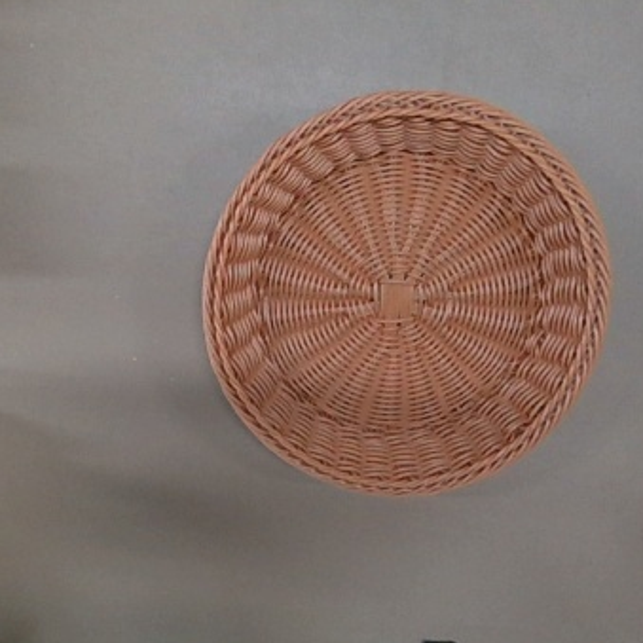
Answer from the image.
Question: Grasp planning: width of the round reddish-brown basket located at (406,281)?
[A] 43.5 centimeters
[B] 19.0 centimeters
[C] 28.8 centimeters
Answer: [C]

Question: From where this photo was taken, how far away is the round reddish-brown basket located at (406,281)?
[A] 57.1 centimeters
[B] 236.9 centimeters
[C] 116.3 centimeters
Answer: [A]

